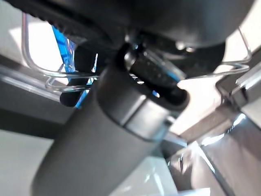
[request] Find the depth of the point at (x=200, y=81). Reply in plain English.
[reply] Its depth is about 0.876 m.
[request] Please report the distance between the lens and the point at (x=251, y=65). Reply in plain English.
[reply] Around 0.728 m.
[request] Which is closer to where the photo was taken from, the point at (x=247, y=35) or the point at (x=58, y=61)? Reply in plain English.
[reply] The point at (x=58, y=61).
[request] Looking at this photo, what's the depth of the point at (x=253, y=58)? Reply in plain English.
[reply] Approximately 0.729 m.
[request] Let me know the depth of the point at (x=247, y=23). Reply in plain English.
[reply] The point at (x=247, y=23) sits about 0.652 m away.
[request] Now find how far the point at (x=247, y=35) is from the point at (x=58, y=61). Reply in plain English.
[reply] Estimated: 1.038 m.
